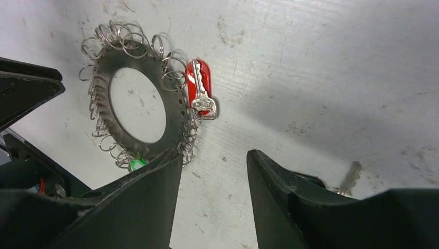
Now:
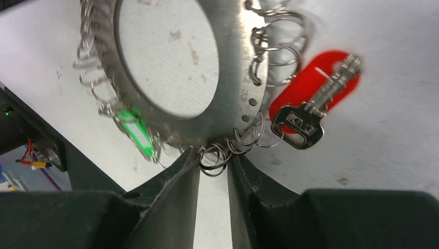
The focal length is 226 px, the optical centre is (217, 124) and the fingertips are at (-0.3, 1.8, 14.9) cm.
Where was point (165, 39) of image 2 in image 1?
[126, 94]
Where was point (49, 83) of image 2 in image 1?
[59, 130]
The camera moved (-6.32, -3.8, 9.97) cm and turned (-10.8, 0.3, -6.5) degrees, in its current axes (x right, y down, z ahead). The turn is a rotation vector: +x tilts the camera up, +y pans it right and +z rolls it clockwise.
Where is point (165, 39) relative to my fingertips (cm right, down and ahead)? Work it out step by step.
Match in image 1: (126, 94)
Lens distortion: small
With the camera's turn undone = (126, 94) rotated by (10.8, -0.3, 6.5) degrees = (127, 38)
Shift in x = 127 - 165 = -38 px
Pixels from centre = 127 - 217 = -90 px
Depth = (focal length · move right - pixels from centre · move ahead) / shift = (226 · (-6.32) - (-90) · 9.97) / (-38) = (-1428.32 - (-897.3)) / (-38) = -531.02 / (-38) = 14.0 cm
Right of the camera = (x - centre x) · depth / focal length = (165 - 217) · 14.0 / 226 = -3.2 cm
Down from the camera = (y - centre y) · depth / focal length = (39 - 124) · 14.0 / 226 = -5.3 cm
Offset = (right, down, depth) - fingertips = (-3.2, -5.3, 14.0) - (-0.3, 1.8, 14.9) = (-2.9, -7.1, -0.9) cm
Between the fingers? no
